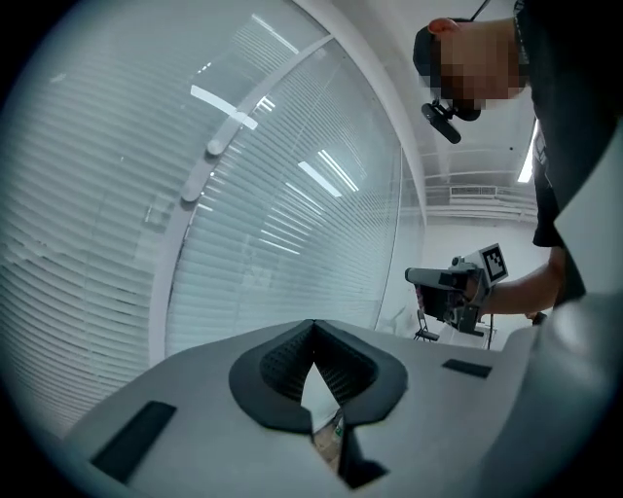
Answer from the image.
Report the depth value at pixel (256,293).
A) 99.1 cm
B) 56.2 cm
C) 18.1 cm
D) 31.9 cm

D

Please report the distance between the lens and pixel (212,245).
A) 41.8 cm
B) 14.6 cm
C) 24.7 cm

C

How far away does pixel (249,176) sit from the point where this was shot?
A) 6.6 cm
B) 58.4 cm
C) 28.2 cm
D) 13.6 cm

C

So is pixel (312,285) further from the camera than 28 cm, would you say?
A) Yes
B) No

A

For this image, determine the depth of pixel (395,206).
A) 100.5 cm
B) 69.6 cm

A

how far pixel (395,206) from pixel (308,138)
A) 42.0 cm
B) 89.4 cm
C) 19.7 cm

B

